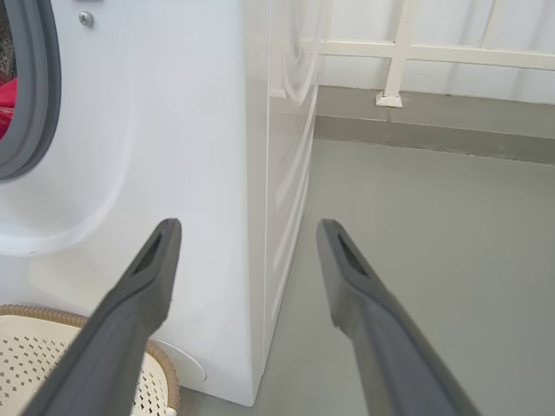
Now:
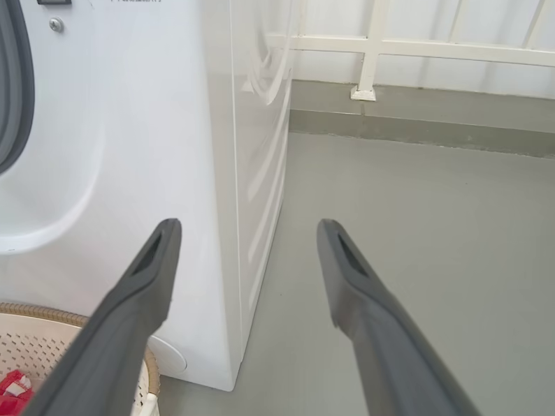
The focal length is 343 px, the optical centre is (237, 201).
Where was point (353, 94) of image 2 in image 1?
[378, 100]
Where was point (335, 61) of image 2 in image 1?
[361, 66]
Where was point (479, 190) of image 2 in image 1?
[512, 201]
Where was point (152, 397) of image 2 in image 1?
[171, 412]
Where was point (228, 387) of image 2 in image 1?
[249, 402]
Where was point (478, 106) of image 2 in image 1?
[509, 114]
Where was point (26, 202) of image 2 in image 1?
[48, 204]
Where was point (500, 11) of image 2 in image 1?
[534, 16]
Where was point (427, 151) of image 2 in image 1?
[455, 159]
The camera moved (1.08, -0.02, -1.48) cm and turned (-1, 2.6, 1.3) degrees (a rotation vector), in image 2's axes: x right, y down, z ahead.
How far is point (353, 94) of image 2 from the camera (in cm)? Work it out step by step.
Same point in image 1: (378, 100)
Lens distortion: small
Without the rotation = (378, 100) rotated by (1, -2.6, -1.3) degrees = (358, 92)
Parallax in x = 358 - 353 = 5 px, too small to triangulate
Depth ≈ 101.8 cm
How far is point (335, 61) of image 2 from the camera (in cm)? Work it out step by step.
Same point in image 1: (361, 66)
Lens distortion: small
Without the rotation = (361, 66) rotated by (1, -2.6, -1.3) degrees = (341, 59)
Parallax in x = 341 - 335 = 6 px, too small to triangulate
Depth ≈ 106.0 cm
